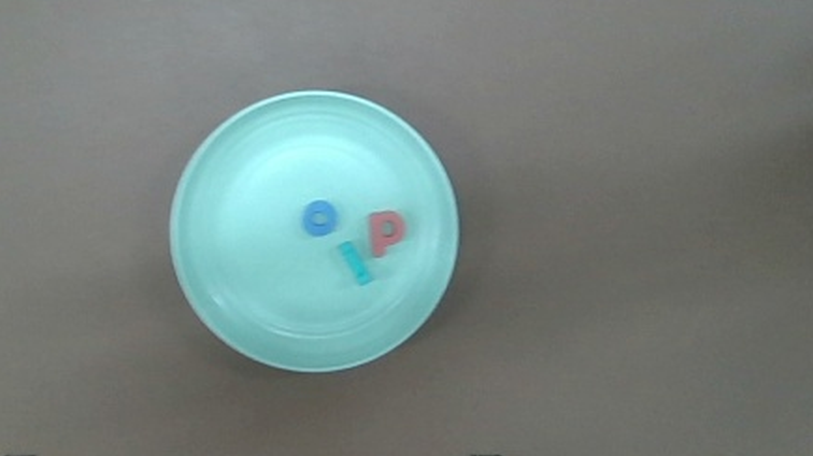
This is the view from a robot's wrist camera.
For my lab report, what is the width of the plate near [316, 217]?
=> roughly 198 millimeters
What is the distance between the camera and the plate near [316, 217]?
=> Approximately 519 millimeters.
